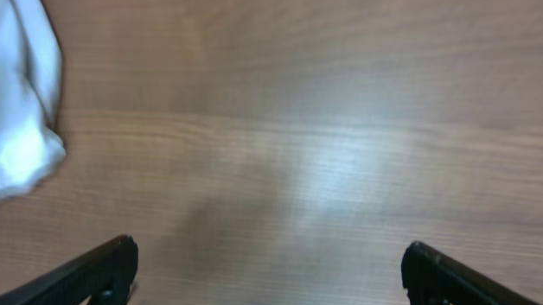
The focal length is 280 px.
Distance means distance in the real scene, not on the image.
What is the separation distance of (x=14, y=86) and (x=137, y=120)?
9.9cm

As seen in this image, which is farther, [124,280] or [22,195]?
[22,195]

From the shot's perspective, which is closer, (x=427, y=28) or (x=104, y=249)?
(x=104, y=249)

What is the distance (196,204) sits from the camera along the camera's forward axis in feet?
0.82

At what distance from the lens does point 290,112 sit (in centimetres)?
25.9

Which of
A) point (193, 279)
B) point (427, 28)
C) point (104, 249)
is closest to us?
point (104, 249)

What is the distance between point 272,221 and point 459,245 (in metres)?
0.16

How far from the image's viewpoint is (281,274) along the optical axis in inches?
9.30

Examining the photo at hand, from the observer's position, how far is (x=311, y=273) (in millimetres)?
235

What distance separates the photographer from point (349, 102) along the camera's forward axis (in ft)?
0.85

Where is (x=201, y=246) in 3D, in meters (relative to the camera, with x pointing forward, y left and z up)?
(0.243, 0.061, -0.082)

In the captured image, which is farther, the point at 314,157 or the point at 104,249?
the point at 314,157

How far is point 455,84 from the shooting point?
0.26 metres

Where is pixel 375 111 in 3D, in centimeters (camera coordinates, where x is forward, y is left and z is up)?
(25.5, -9.5, 3.8)

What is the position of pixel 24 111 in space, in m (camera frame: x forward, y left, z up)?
(0.235, 0.208, 0.035)

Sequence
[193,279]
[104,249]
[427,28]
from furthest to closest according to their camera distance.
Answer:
[427,28]
[193,279]
[104,249]

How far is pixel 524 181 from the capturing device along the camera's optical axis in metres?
0.24

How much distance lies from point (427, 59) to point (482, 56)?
0.165ft

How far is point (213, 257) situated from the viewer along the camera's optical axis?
241mm

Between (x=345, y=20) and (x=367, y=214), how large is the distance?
0.608ft

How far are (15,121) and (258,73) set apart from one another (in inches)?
8.25

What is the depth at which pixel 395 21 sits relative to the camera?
0.882 ft

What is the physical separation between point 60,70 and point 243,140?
0.630 feet
